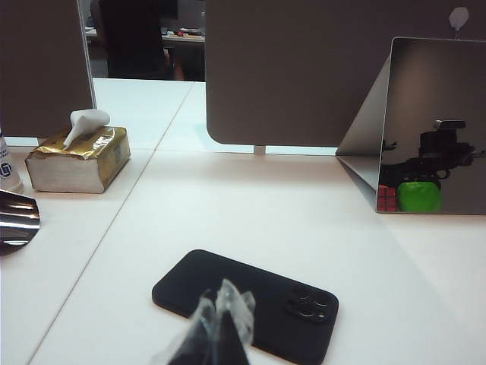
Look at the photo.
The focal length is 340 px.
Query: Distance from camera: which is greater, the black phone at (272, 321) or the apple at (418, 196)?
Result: apple
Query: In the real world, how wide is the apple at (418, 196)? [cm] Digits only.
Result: 4.3
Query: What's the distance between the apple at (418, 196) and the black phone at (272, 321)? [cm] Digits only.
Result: 30.4
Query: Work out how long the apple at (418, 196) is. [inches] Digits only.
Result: 2.4
